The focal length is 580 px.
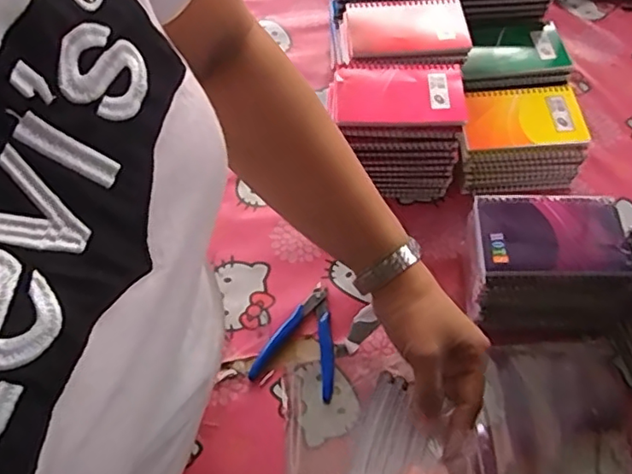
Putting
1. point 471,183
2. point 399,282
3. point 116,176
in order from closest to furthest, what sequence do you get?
point 116,176 → point 399,282 → point 471,183

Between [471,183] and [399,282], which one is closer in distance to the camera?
[399,282]

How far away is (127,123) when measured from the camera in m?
0.230

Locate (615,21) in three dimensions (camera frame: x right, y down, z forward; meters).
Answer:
(0.437, -0.313, 0.823)

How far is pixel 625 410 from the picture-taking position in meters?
0.545

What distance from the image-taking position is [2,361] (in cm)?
18.3

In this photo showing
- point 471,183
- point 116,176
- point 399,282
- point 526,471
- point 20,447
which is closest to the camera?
point 20,447

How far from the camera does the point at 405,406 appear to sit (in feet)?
1.405

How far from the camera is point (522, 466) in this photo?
53.0 cm

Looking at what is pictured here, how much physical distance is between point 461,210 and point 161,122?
49.9 centimetres

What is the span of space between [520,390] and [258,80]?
1.289ft

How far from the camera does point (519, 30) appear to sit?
0.714 metres

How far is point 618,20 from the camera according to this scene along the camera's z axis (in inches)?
32.31

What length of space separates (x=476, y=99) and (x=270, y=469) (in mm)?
449

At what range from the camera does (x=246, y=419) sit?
1.842 ft

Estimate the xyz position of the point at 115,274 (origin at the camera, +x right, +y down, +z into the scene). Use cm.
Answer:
(-7.6, 1.4, 22.3)

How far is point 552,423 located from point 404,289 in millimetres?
251

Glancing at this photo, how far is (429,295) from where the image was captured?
417 millimetres

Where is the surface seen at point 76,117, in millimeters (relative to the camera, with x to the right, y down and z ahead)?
(-87, -44, 213)

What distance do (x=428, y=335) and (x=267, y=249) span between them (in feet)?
0.912

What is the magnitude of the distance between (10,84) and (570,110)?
58.7 centimetres

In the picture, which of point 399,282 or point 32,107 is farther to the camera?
point 399,282

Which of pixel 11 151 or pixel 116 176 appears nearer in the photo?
pixel 11 151
